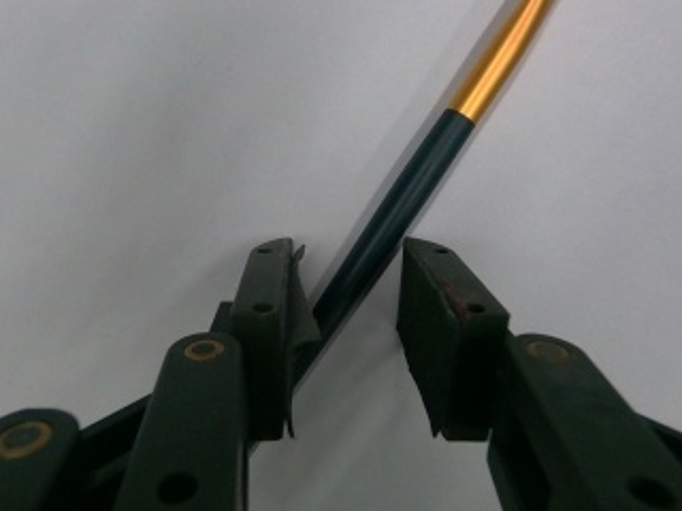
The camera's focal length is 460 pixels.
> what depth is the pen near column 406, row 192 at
10.1 centimeters
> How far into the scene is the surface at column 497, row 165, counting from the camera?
10.7 centimeters
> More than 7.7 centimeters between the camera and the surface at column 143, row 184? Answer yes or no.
yes
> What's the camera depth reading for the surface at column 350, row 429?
11.5 centimeters
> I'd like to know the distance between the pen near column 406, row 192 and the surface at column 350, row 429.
5.9 centimeters
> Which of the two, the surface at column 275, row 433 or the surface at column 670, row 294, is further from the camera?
the surface at column 670, row 294
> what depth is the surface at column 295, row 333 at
7.7 centimeters
